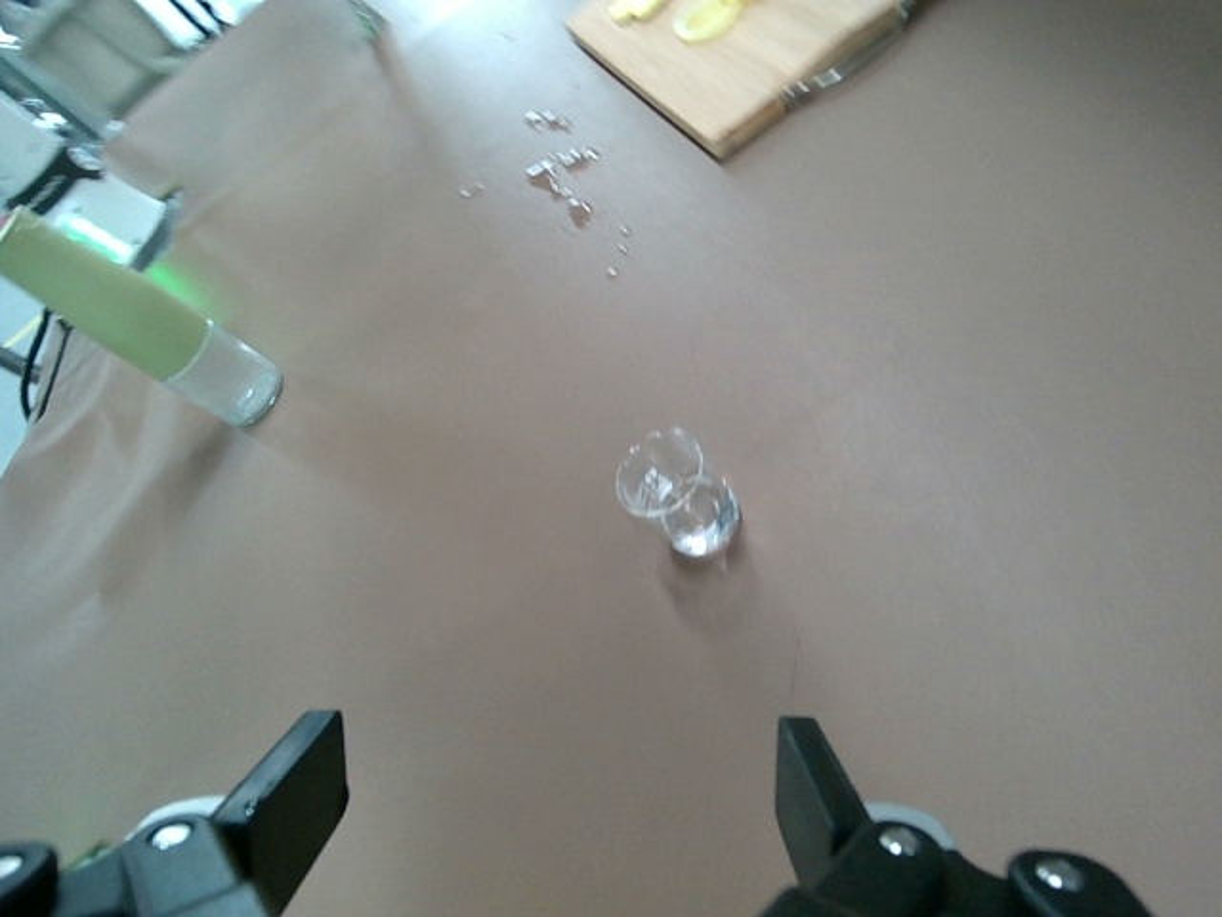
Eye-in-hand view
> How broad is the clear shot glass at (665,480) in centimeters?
About 4.7 centimeters
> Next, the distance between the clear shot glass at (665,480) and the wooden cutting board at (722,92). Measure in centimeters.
About 32.9 centimeters
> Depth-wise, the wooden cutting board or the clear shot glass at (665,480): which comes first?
The clear shot glass
